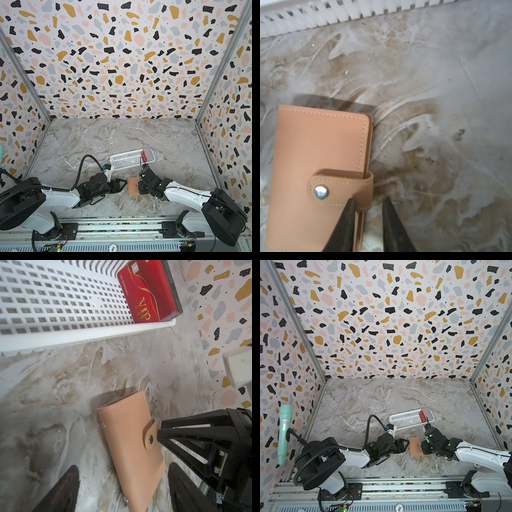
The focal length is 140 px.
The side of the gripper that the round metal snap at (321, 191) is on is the left.
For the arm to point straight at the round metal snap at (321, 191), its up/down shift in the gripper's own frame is 8 millimetres up.
